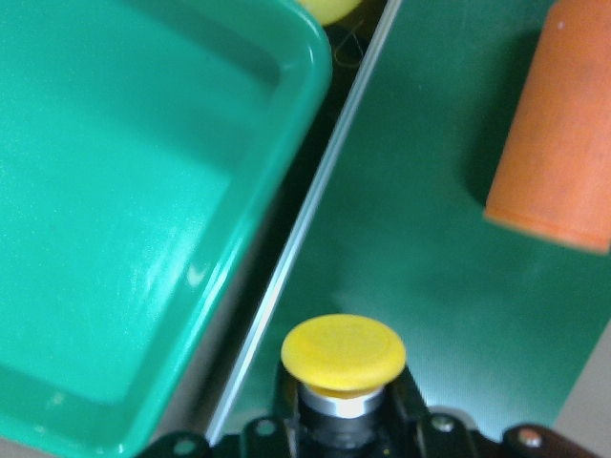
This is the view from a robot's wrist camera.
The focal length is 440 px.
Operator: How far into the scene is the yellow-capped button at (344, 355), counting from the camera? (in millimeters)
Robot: 141 mm
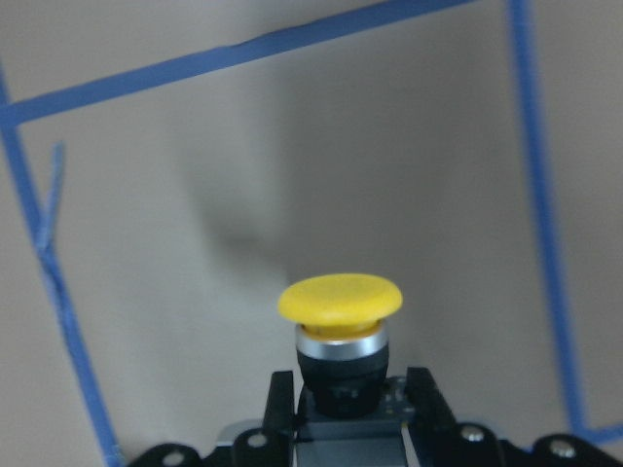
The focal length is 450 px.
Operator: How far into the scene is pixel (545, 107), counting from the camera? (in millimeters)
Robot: 204 mm
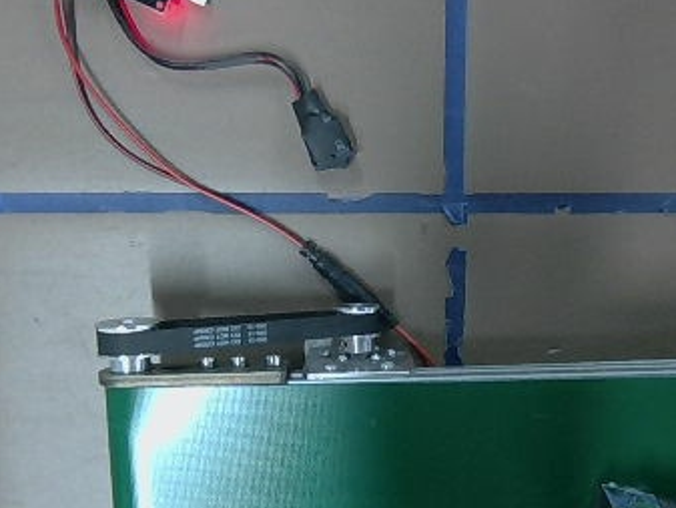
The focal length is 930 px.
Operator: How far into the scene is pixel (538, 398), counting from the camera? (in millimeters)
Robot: 394 mm
